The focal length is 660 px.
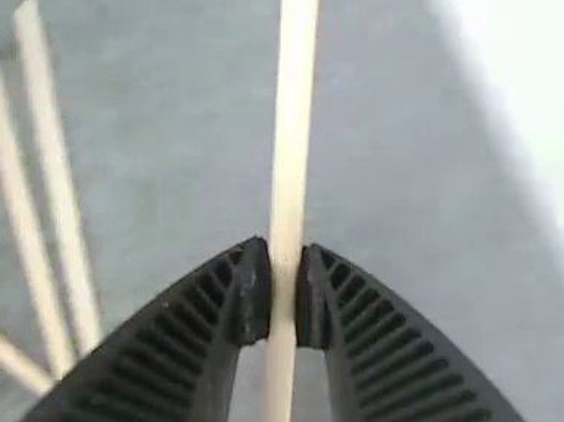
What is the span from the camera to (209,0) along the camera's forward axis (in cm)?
35.5

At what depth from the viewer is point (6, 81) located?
30.8cm

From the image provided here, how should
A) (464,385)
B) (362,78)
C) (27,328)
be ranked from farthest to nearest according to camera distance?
(362,78) → (27,328) → (464,385)

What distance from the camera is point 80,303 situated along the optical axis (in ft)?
1.045

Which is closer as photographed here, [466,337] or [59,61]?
[59,61]

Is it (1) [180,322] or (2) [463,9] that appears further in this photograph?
(2) [463,9]

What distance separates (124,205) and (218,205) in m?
0.048

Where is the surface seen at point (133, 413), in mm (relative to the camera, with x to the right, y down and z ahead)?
(-19, 25, 88)

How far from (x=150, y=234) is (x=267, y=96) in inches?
3.92

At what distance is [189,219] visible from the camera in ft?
1.132

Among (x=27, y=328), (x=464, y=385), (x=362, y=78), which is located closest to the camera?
(x=464, y=385)

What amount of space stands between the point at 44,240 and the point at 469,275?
0.259 meters

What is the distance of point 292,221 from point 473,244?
1.079 feet

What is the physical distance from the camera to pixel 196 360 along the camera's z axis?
0.099 m

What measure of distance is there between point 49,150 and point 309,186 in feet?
0.455

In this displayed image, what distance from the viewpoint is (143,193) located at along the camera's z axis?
33.5cm

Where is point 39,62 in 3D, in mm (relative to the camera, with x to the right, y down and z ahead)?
(-112, -69, 313)

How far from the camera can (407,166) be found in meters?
0.412

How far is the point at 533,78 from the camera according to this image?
0.408m

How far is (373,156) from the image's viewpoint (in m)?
0.401

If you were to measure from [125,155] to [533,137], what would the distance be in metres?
0.267

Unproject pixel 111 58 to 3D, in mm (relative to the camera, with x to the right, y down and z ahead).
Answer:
(-84, -75, 330)

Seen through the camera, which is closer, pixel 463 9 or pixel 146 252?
pixel 146 252
